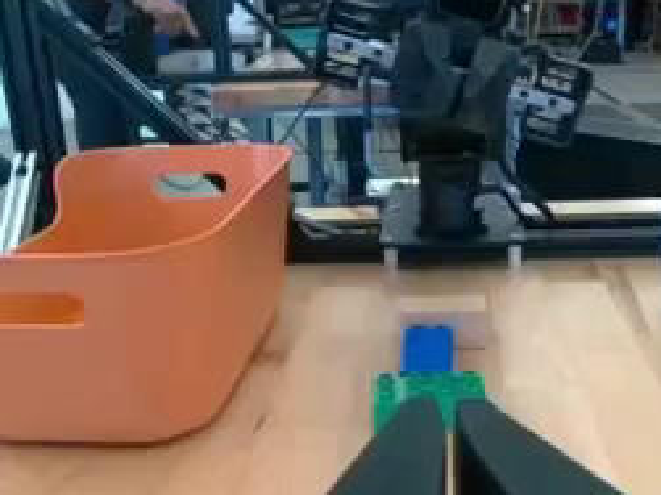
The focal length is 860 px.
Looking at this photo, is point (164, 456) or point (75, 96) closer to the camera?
point (164, 456)

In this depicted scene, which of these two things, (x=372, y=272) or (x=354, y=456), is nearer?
(x=354, y=456)

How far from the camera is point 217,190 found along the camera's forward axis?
65.5 centimetres

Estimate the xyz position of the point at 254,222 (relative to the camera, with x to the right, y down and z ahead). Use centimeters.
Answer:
(-4.6, -1.5, 52.1)

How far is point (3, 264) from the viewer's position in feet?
1.426

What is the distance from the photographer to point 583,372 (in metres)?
0.522

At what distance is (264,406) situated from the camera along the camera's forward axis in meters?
0.508

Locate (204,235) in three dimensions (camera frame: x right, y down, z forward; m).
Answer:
(-0.064, -0.006, 0.442)

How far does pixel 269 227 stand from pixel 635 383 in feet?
0.830

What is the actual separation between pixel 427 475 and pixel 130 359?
402 millimetres

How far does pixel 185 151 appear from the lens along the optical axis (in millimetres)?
665

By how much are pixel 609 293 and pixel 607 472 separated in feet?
0.837

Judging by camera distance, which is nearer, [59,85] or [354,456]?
[354,456]

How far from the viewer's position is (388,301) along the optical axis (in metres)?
0.663

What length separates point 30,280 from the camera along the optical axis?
43.7 centimetres

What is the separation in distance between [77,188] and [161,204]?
0.218 ft

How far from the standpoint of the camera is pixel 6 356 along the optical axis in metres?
0.455

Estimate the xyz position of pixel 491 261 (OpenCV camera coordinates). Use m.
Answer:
(0.140, 0.013, 0.735)

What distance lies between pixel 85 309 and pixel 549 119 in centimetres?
34.2

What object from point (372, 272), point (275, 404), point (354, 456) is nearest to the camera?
point (354, 456)

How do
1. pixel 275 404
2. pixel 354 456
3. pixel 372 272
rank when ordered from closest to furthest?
pixel 354 456 < pixel 275 404 < pixel 372 272

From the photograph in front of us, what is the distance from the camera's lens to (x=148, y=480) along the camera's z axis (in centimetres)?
44.0

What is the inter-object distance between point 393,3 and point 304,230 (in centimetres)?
25.0
